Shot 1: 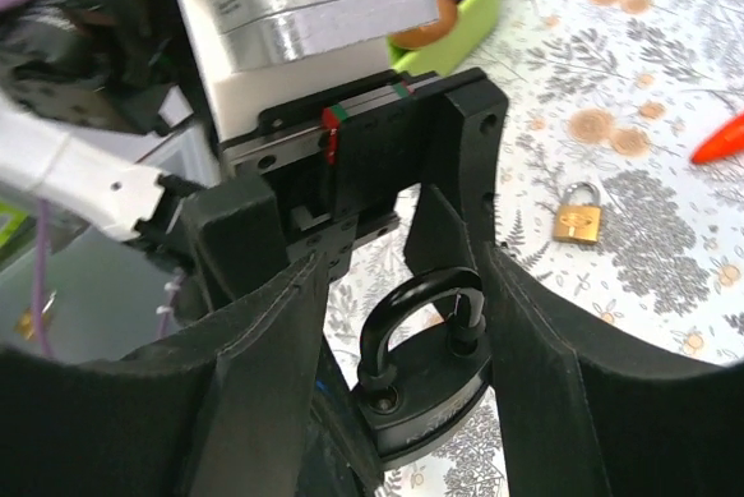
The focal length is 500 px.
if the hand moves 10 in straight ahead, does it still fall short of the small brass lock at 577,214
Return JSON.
{"answer": false}
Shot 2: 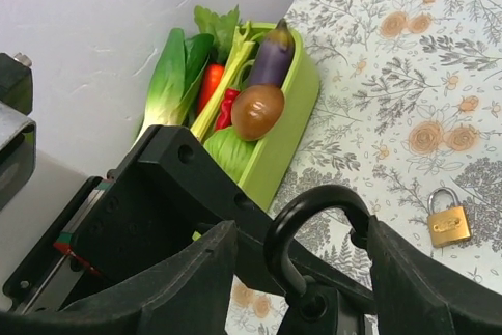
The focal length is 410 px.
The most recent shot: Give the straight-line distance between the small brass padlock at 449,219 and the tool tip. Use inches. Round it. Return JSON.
{"answer_in": 11}
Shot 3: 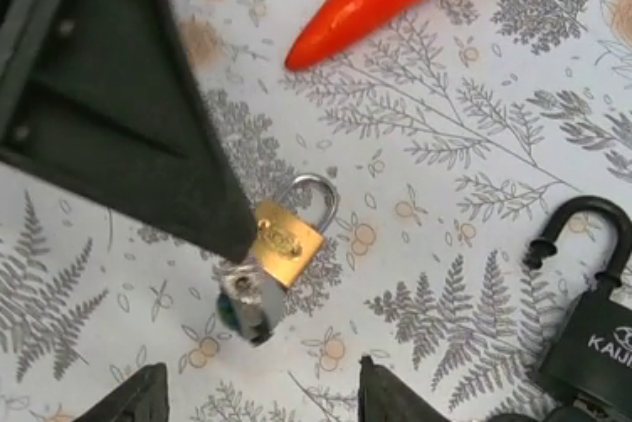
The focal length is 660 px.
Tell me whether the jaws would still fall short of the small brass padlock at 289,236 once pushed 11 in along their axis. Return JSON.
{"answer": false}
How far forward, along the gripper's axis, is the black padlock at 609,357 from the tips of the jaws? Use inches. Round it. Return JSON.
{"answer_in": 4}
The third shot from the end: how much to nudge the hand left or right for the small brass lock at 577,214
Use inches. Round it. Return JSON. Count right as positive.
{"right_in": 6}
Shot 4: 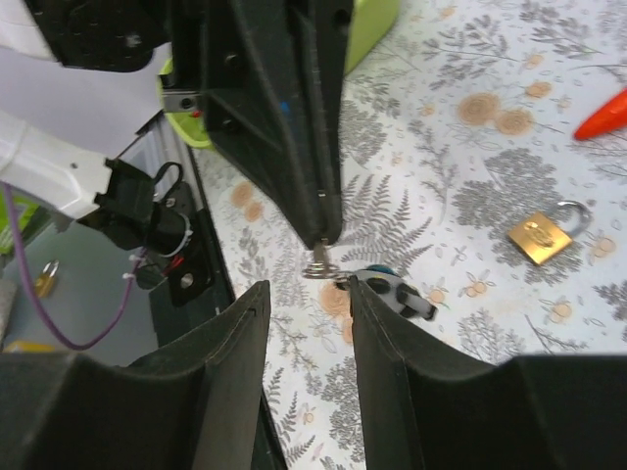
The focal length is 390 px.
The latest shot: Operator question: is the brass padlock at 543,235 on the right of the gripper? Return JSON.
{"answer": true}
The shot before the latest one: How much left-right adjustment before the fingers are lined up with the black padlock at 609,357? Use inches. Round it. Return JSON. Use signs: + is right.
{"right_in": 6}
